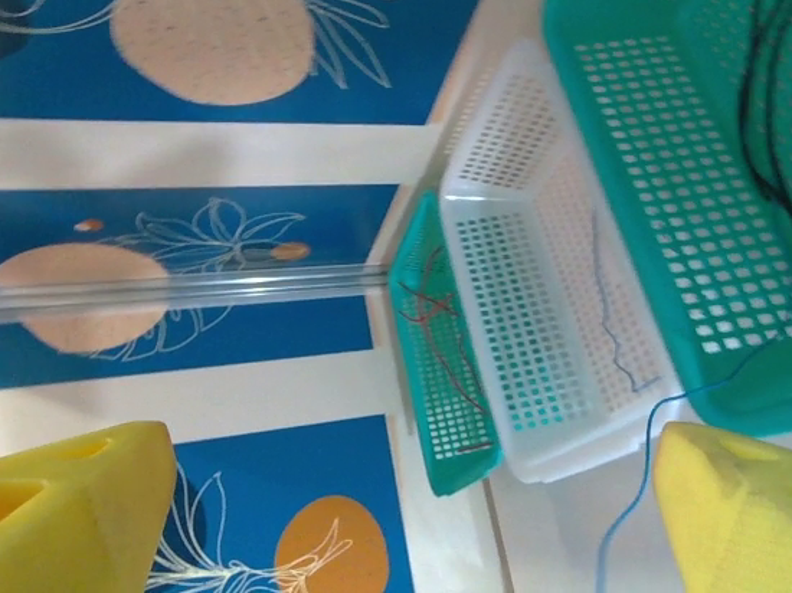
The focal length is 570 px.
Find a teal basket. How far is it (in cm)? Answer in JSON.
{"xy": [461, 452], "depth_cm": 79.5}
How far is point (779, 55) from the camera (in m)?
0.37
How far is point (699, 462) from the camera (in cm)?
8.0
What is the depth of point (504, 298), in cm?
62.8
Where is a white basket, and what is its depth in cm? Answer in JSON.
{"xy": [522, 197], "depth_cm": 67.8}
